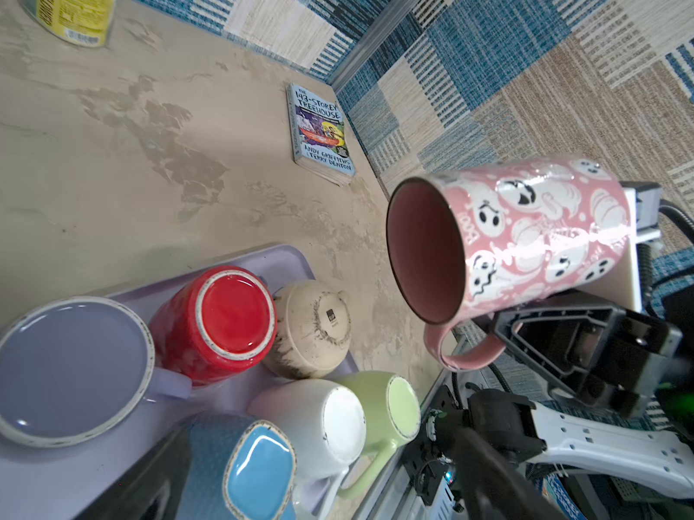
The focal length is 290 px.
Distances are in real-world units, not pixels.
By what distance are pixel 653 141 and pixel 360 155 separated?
0.53 meters

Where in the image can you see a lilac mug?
(63,368)

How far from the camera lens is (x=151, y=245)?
285mm

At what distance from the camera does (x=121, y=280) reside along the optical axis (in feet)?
0.83

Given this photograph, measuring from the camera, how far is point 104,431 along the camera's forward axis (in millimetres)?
148

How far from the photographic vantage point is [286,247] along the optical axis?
412mm

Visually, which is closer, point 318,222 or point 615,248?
point 615,248

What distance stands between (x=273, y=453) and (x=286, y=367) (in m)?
0.10

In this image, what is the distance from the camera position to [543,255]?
0.16 m

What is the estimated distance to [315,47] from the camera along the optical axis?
0.69 m

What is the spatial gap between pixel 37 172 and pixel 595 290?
1.515 ft

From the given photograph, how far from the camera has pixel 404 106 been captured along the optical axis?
74.7 cm

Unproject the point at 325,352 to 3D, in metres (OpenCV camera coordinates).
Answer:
(-0.023, 0.085, 0.290)

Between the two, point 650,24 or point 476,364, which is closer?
point 476,364

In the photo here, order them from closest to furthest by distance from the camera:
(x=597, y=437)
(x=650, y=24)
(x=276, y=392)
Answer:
1. (x=276, y=392)
2. (x=597, y=437)
3. (x=650, y=24)

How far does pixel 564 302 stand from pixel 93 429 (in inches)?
11.71

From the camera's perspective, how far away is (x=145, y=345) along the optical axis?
0.578 ft

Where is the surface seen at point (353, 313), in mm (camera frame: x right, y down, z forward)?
(8, 81, 481)
